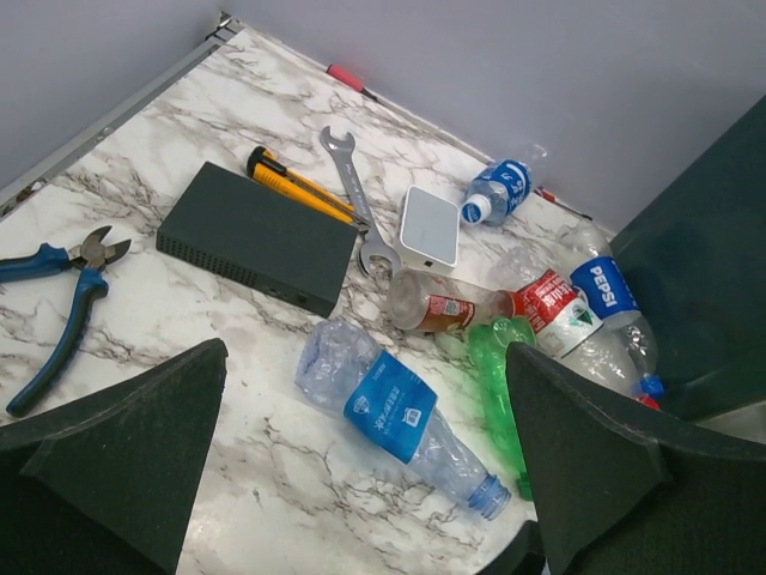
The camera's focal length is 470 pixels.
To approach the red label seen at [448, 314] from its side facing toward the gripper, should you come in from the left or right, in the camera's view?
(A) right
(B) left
(B) left

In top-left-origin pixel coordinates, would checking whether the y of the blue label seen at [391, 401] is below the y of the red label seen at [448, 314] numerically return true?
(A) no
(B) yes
(A) no

